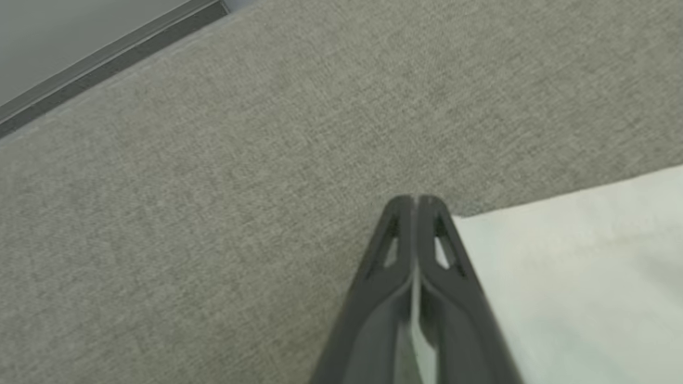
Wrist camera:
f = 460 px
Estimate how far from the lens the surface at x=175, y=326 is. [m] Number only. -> 0.126
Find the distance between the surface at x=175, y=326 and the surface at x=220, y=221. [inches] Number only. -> 1.2
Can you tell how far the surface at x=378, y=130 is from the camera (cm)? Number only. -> 13.9
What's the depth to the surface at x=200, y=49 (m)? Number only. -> 0.167
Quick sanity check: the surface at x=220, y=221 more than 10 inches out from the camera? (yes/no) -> no
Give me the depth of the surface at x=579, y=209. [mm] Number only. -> 123
